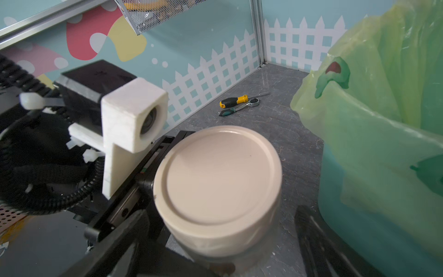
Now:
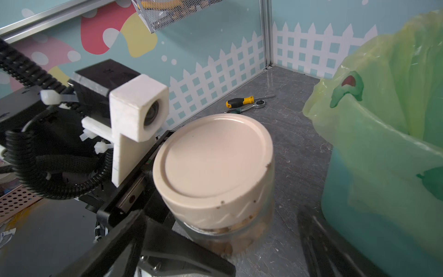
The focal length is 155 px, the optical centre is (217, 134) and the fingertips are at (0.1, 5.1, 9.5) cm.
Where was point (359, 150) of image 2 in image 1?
[348, 143]
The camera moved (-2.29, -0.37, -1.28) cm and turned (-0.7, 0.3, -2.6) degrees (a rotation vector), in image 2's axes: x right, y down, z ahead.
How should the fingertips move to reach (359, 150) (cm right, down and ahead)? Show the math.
Match in image 1: (348, 143)
Lens distortion: small
Without the rotation = (348, 143) rotated by (0.7, -0.3, 2.6) degrees = (346, 147)
Parallax in x = 346 - 359 = -13 px
Pixels from centre = 346 - 217 = 129 px
Depth = (focal length * move right - pixels from centre * move ahead) / parallax = (155 * (-2.29) - 129 * (-1.28)) / (-13) = (-354.95 - (-165.12)) / (-13) = -189.83 / (-13) = 14.6 cm
Right of the camera = (x - centre x) * depth / focal length = (359 - 217) * 14.6 / 155 = 13.4 cm
Down from the camera = (y - centre y) * depth / focal length = (150 - 134) * 14.6 / 155 = 1.5 cm
Offset = (right, down, depth) - fingertips = (13.4, 1.5, 14.6) - (0.1, 5.1, 9.5) = (13.3, -3.6, 5.1) cm
Between the fingers? no
